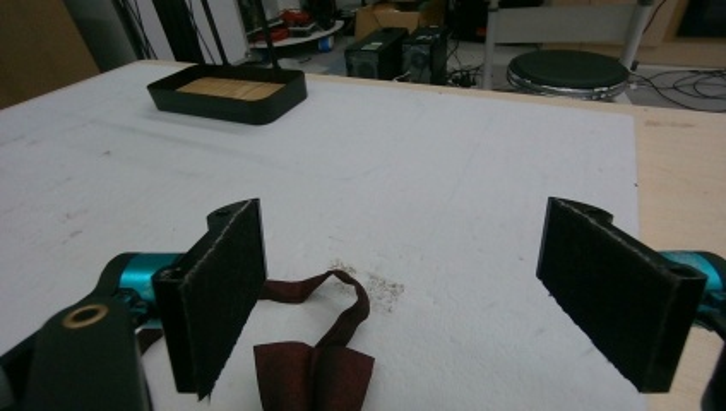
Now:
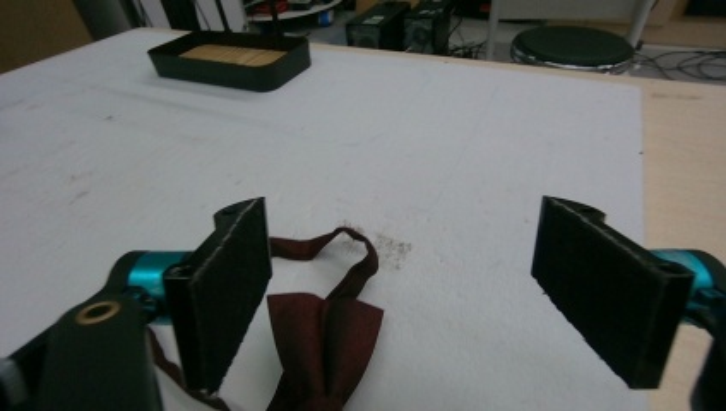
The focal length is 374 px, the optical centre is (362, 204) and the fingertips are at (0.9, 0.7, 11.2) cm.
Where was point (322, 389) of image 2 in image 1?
out of view
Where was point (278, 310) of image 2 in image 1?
[264, 362]
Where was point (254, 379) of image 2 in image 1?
out of view
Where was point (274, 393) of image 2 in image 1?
out of view
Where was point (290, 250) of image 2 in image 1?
[280, 293]
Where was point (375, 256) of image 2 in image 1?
[366, 299]
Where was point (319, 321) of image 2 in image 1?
[307, 372]
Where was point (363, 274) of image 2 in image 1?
[354, 320]
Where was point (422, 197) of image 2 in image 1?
[415, 234]
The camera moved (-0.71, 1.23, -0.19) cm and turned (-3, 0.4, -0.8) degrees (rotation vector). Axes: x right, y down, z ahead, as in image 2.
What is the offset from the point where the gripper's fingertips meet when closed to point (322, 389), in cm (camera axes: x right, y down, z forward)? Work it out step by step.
Same point in image 1: out of view, so can't triangulate
Estimated depth ≈ 15.2 cm
Right of the camera = (x − centre x) × depth ÷ focal length = (322 − 362) × 15.2 ÷ 374 = -1.6 cm
Down from the camera = (y − centre y) × depth ÷ focal length = (389 − 204) × 15.2 ÷ 374 = 7.5 cm
From the fingertips = (right, down, depth) − fingertips = (-1.6, 7.5, 15.2) − (0.9, 0.7, 11.2) = (-2.5, 6.8, 4.0) cm
Between the fingers? no
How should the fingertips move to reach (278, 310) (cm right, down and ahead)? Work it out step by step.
Same point in image 1: (264, 362)
Lens distortion: small
With the camera's turn undone = (264, 362) rotated by (3, -0.4, 0.8) degrees = (261, 338)
Parallax in y = 338 − 310 = 28 px
Pixels from centre = 338 − 204 = 134 px
Depth = (focal length × move down − pixels from centre × move ahead) ÷ parallax = (374 × 1.23 − 134 × (-0.19)) ÷ 28 = (460.02 − (-25.46)) ÷ 28 = 485.48 ÷ 28 = 17.3 cm
Right of the camera = (x − centre x) × depth ÷ focal length = (278 − 362) × 17.3 ÷ 374 = -3.9 cm
Down from the camera = (y − centre y) × depth ÷ focal length = (310 − 204) × 17.3 ÷ 374 = 4.9 cm
From the fingertips = (right, down, depth) − fingertips = (-3.9, 4.9, 17.3) − (0.9, 0.7, 11.2) = (-4.8, 4.2, 6.1) cm
Between the fingers? no
